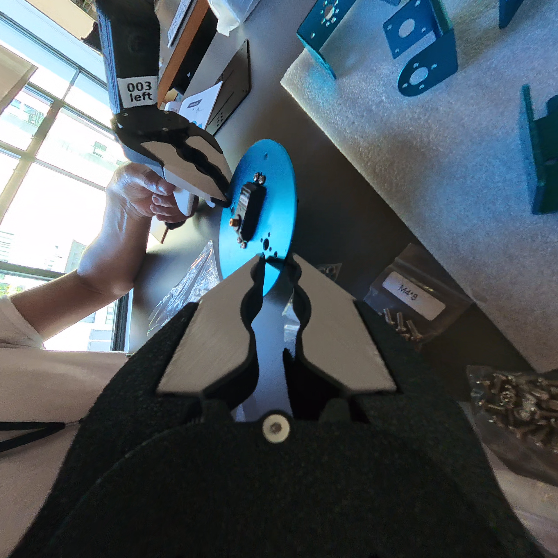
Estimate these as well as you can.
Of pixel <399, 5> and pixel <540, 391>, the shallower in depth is pixel <540, 391>.
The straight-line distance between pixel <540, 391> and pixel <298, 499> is 10 centimeters.
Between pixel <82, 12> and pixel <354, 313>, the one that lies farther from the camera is pixel <82, 12>.
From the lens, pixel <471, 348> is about 10 centimeters away.
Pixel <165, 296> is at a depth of 35 centimeters.
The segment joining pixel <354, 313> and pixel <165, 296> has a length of 32 centimeters.
